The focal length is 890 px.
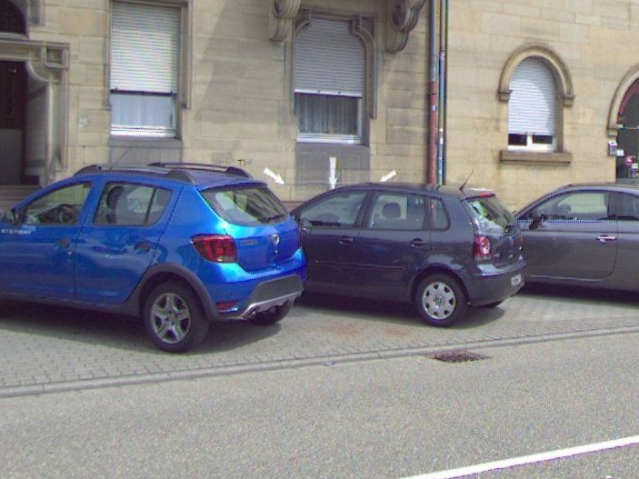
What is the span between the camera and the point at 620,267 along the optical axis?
1121 centimetres

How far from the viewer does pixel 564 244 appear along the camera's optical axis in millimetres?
11474

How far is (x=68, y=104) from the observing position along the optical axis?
1368 cm

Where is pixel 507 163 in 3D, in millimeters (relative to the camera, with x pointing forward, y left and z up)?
(17267, -3709, 1438)

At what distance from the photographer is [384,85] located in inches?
630

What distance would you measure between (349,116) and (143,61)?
410 centimetres

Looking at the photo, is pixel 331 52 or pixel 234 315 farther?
pixel 331 52

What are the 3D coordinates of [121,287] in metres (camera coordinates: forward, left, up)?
(8.58, 1.82, -0.42)

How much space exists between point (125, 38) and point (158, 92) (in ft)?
3.66

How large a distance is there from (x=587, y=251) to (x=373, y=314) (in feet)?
10.6

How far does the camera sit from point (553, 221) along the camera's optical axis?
1157cm

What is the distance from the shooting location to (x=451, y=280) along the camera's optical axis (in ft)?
31.8

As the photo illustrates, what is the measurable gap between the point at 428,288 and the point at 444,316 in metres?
0.36

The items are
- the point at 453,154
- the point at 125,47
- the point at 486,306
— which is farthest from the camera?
the point at 453,154

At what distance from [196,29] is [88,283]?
263 inches

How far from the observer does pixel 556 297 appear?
1133cm

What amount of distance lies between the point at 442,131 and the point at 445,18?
2.06 metres

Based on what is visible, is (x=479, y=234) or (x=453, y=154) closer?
(x=479, y=234)

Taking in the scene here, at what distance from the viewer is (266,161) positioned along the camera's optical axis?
15098mm

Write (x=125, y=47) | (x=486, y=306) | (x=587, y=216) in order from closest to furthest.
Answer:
1. (x=486, y=306)
2. (x=587, y=216)
3. (x=125, y=47)

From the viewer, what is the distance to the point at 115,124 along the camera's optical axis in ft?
46.8

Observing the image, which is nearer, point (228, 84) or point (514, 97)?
point (228, 84)

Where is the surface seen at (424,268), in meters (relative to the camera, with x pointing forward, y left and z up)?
(9.82, -1.16, -0.30)
